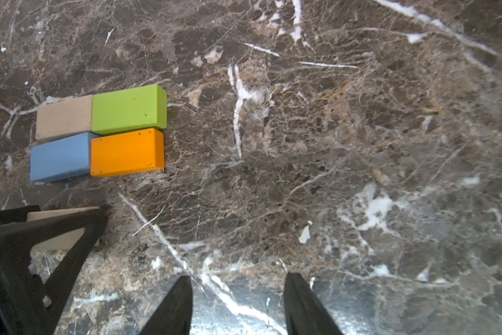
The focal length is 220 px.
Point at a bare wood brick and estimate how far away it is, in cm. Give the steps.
Pixel: (64, 116)
Edges: (60, 101), (69, 136)
Apparent size = √((69 - 60)² + (136 - 101)²) = 36 px
True size ≈ 3.1 cm
Distance from the camera = focal length × true size / apparent size = 220 × 3.1 / 36 = 18.9 cm
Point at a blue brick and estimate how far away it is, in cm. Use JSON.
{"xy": [60, 157], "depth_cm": 18.0}
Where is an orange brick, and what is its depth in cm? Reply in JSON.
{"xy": [126, 153], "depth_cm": 16.8}
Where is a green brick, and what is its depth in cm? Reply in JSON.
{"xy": [128, 109], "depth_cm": 17.2}
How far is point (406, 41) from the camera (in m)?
0.148
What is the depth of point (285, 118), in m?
0.160
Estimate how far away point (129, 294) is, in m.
0.168
